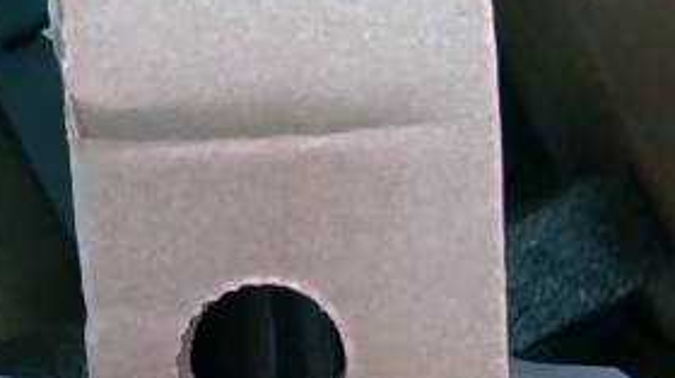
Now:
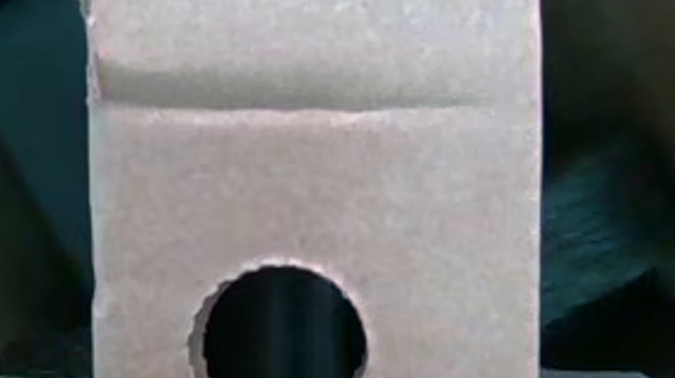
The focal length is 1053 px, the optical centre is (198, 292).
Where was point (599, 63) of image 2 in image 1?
[588, 103]
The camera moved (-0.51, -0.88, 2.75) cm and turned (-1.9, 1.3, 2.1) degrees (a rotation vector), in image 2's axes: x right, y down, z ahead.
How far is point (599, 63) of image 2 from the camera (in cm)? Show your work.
Match in image 1: (588, 103)
Lens distortion: small
With the camera's turn undone = (588, 103) rotated by (1.9, -1.3, -2.1) degrees = (556, 55)
Parallax in x = 556 − 599 = -43 px
Pixels from centre = 556 − 198 = 358 px
Depth = (focal length × move right − pixels from centre × move ahead) ÷ parallax = (1053 × (-0.51) − 358 × 2.75) ÷ (-43) = (-537.03 − 984.5) ÷ (-43) = -1521.53 ÷ (-43) = 35.4 cm
